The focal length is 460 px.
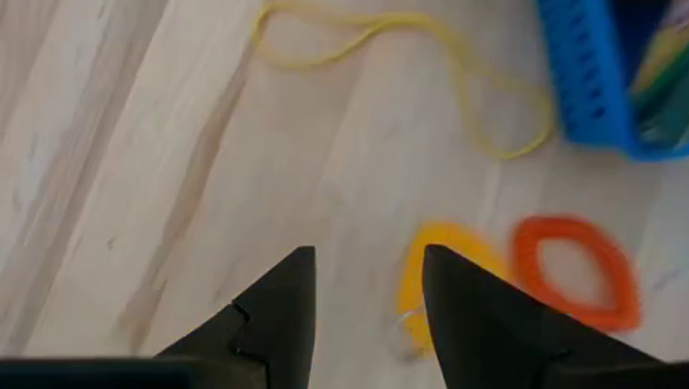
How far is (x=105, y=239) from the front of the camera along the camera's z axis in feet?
0.649

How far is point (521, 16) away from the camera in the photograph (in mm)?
211

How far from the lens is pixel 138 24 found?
0.674 ft

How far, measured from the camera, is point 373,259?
202 mm

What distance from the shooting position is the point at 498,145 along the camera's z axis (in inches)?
8.13

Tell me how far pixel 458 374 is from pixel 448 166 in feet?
0.428

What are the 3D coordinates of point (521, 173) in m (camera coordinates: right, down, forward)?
(0.078, -0.009, 0.206)

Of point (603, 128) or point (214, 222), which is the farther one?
point (214, 222)

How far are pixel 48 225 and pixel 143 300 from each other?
5.5cm

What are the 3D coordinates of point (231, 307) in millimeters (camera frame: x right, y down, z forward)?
(-18, 18, 72)

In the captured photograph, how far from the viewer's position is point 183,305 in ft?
0.648

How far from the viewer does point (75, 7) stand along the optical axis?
0.205 meters

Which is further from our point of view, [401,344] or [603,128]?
[401,344]

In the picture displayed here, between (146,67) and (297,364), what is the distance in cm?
17.5

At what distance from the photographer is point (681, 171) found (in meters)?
0.208

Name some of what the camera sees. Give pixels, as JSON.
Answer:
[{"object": "yellow band", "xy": [416, 280]}, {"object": "orange band", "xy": [577, 271]}]

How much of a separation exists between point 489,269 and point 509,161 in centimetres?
4.8

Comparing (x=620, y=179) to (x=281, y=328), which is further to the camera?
(x=620, y=179)
